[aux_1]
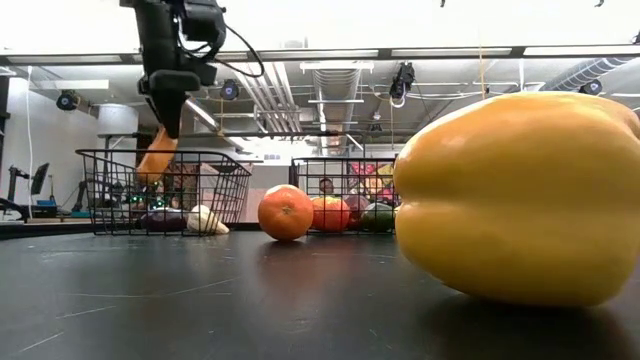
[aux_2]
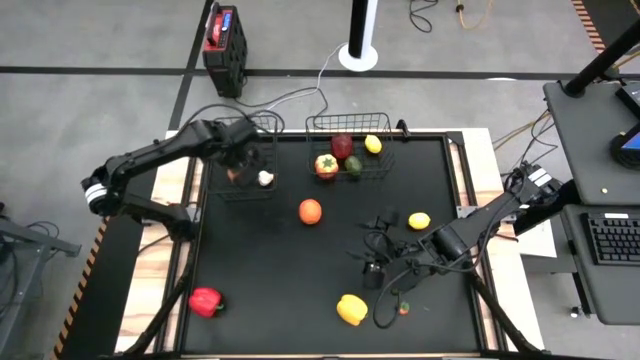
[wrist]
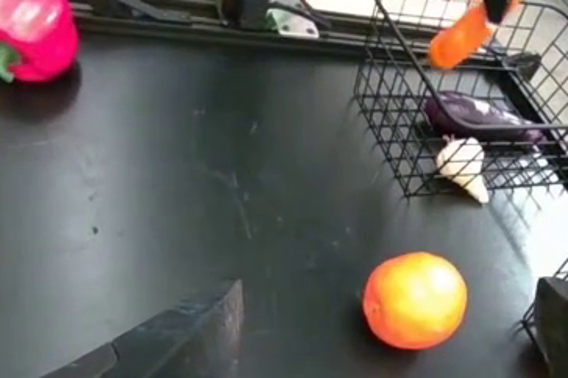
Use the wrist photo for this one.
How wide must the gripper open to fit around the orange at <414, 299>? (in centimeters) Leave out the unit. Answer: 8.1
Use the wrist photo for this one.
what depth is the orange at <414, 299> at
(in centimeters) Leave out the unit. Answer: 36.4
